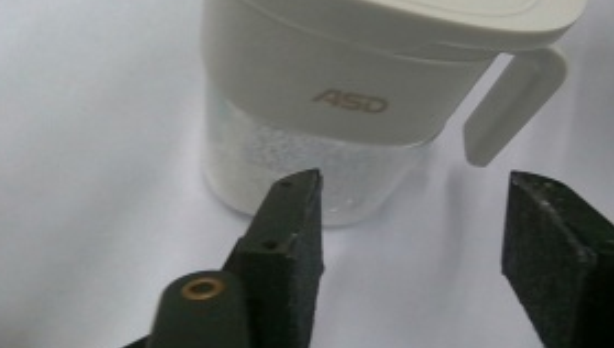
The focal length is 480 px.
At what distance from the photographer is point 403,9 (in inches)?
3.60

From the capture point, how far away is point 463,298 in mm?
188

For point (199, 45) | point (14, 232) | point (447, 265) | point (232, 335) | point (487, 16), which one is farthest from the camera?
point (199, 45)

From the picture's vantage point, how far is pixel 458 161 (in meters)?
0.22

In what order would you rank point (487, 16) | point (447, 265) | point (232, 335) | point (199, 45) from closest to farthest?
point (232, 335)
point (487, 16)
point (447, 265)
point (199, 45)

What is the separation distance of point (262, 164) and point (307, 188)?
0.06 metres

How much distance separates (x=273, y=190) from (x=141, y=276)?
9.1 cm

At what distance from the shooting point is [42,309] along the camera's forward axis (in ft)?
0.53

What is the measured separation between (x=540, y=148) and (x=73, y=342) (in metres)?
0.22

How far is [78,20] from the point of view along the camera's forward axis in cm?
21.2

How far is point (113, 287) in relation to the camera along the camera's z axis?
0.547 ft

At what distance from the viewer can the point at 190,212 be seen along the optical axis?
0.603ft

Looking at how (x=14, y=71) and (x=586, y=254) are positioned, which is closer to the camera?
(x=586, y=254)

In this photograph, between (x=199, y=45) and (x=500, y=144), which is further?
(x=199, y=45)

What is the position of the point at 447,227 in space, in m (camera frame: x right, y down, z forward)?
(0.061, 0.023, 0.202)

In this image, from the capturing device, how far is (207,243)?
179mm

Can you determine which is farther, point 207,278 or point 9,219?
point 9,219

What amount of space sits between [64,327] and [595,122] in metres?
0.27

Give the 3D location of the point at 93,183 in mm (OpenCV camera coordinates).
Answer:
(-76, 4, 182)

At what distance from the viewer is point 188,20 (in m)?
0.22

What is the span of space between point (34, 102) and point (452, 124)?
0.17 meters

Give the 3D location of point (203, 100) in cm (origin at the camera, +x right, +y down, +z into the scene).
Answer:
(-4.2, -3.0, 20.7)
